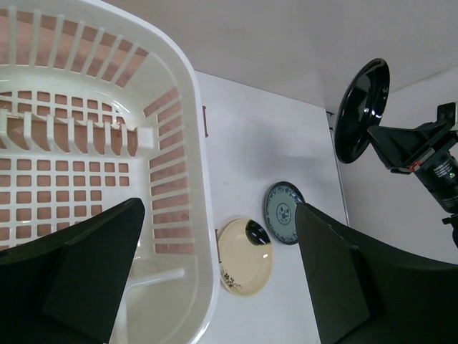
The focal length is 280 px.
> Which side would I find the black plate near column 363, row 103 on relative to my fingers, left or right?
Measured against the claw, the black plate near column 363, row 103 lies right.
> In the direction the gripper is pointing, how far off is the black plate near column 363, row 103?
The along-axis distance from the fingertips to the black plate near column 363, row 103 works out to 26.7 cm.
